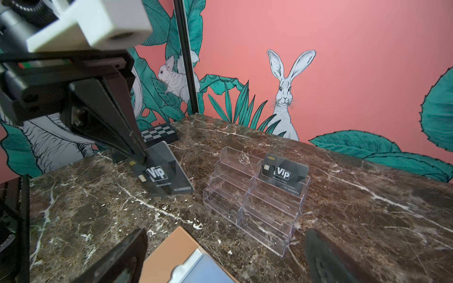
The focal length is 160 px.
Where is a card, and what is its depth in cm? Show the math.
Pixel: (283, 170)
Endpoints: (262, 167), (303, 181)
Size in the image = √((303 − 262)² + (181 − 167)²) = 43 px
True size ≈ 8.2 cm
Depth = focal length × true size ÷ size in the image = 160 × 8.2 ÷ 43 = 30.5 cm
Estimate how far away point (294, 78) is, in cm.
56.2
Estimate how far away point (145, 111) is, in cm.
76.8
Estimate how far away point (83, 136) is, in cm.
16.2
